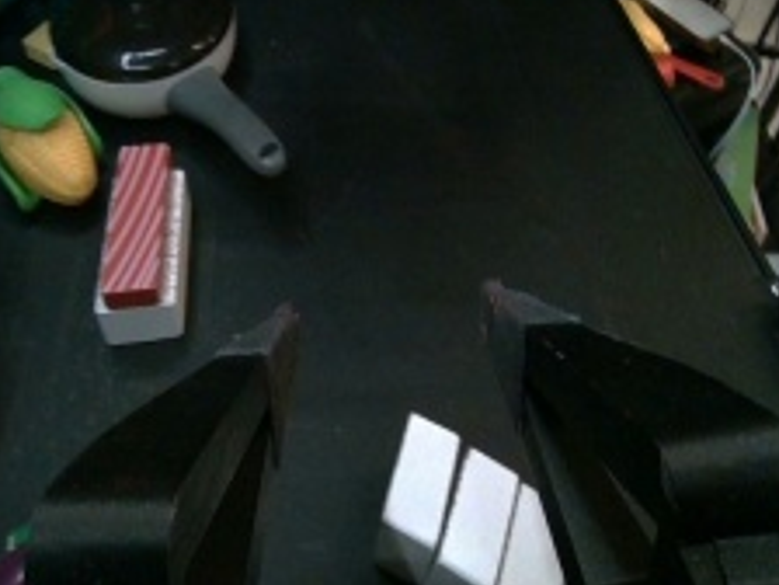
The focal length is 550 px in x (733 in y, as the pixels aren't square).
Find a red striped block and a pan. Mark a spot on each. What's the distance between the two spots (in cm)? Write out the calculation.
Red striped block: pixel (140, 200), depth: about 26.1 cm
Pan: pixel (172, 60), depth: about 30.8 cm
Offset across the image: about 6.1 cm
Depth offset = 30.8 - 26.1 = 4.7 cm
Straight-line distance = sqrt(offset across the image^2 + depth offset^2) = sqrt(6.1^2 + 4.7^2) = 7.7 cm
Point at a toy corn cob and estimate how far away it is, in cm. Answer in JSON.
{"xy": [39, 144], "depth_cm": 27.3}
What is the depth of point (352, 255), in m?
0.298
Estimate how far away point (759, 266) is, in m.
0.323
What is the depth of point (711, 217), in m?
0.340
